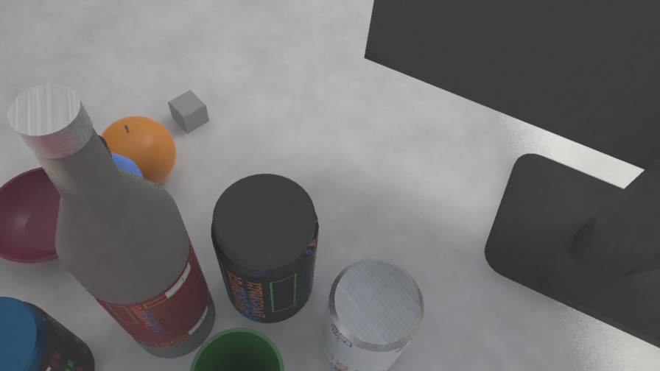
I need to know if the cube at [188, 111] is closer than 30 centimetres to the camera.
No
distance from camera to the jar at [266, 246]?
About 36.8 centimetres.
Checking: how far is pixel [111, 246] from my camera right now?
The camera is 28.4 centimetres from pixel [111, 246].
